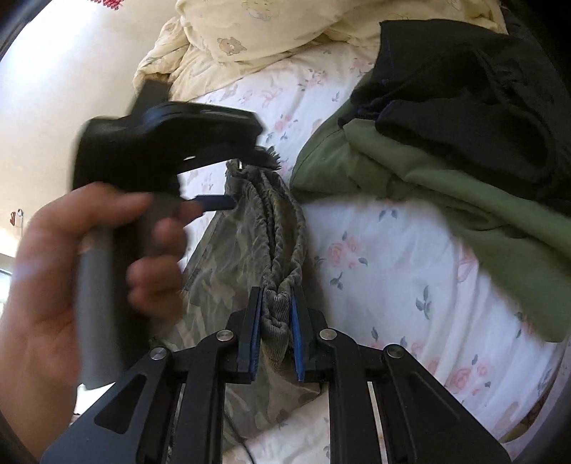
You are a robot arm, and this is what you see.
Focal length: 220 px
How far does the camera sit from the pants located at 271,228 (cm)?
16.6 cm
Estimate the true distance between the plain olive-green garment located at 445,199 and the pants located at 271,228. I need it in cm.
13.2 cm
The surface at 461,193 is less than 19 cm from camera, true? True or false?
True
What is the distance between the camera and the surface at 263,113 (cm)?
30.5 cm
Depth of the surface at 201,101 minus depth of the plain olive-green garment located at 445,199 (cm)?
41.8 cm
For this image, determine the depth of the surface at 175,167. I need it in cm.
11.6 cm
